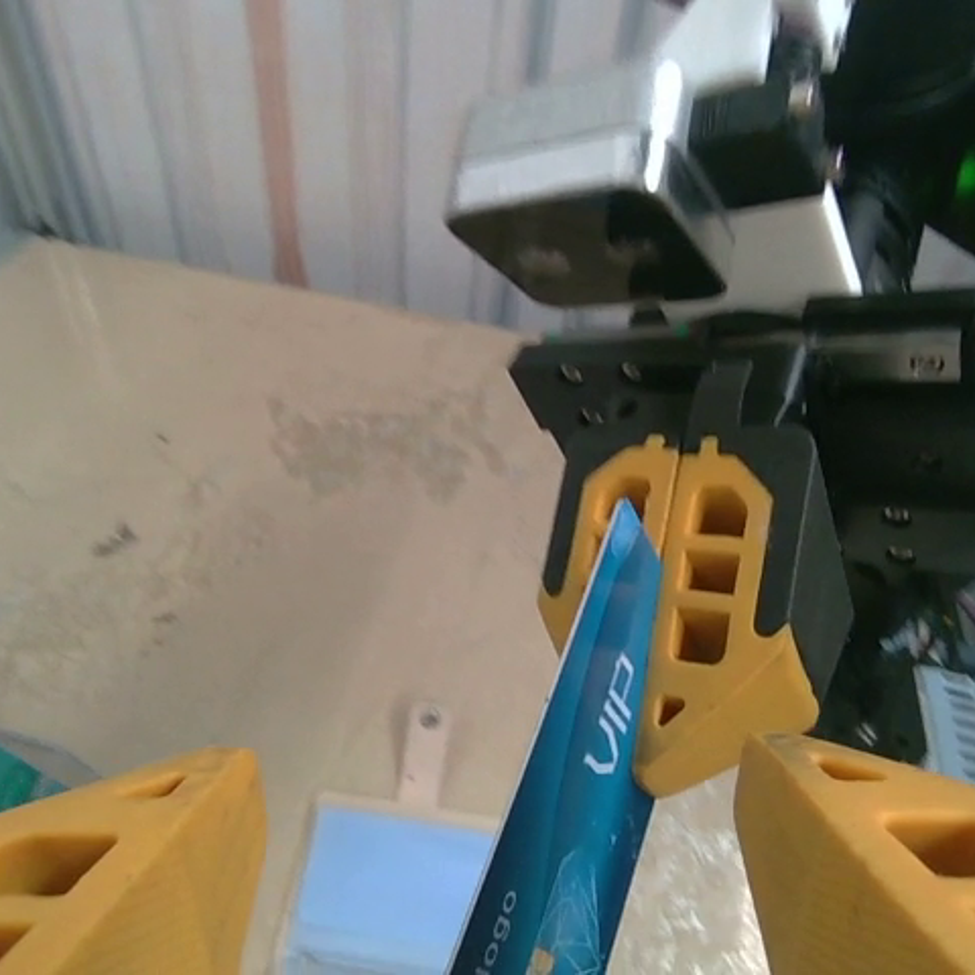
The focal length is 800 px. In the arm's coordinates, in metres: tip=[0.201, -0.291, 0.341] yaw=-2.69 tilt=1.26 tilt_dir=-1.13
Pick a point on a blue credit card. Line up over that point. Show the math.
Blue credit card: pixel (549, 898)
Going straight down, the gripper lands at: (477, 874)
Offset right in the image ≈ 0.012 m
Offset up in the image ≈ -0.001 m
Image right, in the arm's axes = (cos(yaw), sin(yaw)) = (cos(-2.69), sin(-2.69)) = (-0.900, -0.436)
Image up, in the arm's axes = (-sin(yaw), cos(yaw)) = (0.436, -0.900)
Move = offset right × image right + offset up × image up = 0.012 × (-0.900, -0.436) + (-0.001) × (0.436, -0.900) = (-0.011, -0.004) m
Target = tip + move = (0.201, -0.291) + (-0.011, -0.004) = (0.190, -0.295) m
Distance to move = √((-0.011)² + (-0.004)²) = 0.012 m
Lined up before moving (within 0.02 m)? 0.012 < 0.02, so yes
